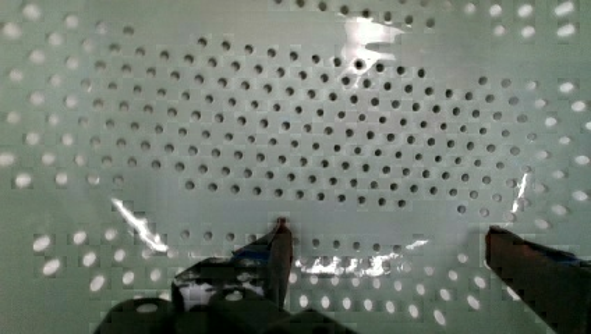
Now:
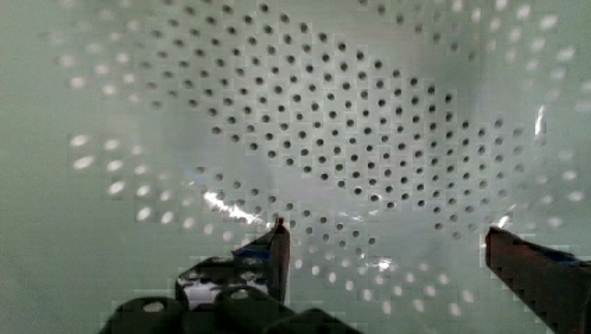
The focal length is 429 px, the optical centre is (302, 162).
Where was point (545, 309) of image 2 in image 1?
on the gripper
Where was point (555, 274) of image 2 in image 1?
on the gripper
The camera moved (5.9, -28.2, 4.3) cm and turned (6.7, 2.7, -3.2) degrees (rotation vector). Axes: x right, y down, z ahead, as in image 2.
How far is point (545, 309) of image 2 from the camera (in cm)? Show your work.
Same point in image 1: it moves with the camera, so can't triangulate
Depth ≈ 13.3 cm
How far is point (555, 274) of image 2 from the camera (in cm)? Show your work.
Same point in image 1: it moves with the camera, so can't triangulate
Depth ≈ 12.8 cm
